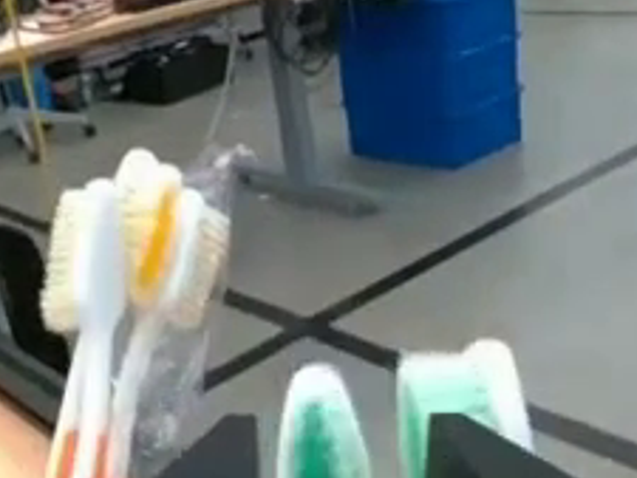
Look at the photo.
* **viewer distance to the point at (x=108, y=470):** 0.20 m
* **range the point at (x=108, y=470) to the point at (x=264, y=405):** 1.77 m
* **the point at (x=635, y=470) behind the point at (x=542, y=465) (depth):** 1.52 m
